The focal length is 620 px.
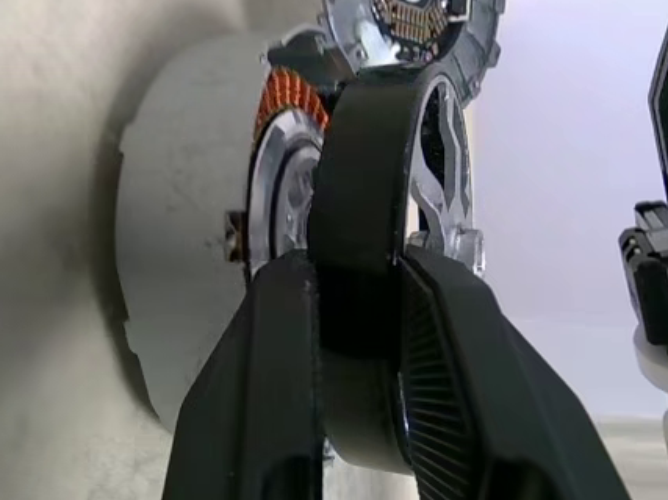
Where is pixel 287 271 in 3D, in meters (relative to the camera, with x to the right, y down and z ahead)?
(-0.006, 0.003, 0.085)

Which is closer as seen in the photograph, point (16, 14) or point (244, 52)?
point (16, 14)

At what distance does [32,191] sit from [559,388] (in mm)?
80

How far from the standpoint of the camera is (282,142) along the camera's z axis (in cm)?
11.5

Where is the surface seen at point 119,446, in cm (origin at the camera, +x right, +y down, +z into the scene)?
(-4.0, 3.7, 11.5)

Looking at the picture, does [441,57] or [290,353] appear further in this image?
[441,57]

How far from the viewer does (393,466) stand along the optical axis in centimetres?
10.3

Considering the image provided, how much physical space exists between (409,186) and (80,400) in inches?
2.63

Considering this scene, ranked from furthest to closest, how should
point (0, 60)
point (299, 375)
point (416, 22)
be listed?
1. point (416, 22)
2. point (0, 60)
3. point (299, 375)

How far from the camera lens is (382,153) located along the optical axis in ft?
0.320

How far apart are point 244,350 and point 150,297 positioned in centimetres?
4.5

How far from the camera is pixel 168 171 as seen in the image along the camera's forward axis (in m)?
0.107

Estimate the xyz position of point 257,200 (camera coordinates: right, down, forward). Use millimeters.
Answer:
(-13, -8, 105)

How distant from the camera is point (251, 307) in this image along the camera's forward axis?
0.253ft

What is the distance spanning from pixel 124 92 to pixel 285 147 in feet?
0.109

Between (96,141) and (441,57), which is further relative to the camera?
(441,57)

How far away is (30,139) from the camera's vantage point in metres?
0.093

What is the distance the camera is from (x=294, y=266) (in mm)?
87

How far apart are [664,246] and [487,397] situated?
0.502ft

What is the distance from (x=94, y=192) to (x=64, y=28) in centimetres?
2.9

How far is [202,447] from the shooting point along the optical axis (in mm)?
62

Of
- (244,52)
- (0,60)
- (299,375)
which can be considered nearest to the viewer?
(299,375)

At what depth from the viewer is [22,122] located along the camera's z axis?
3.60 inches
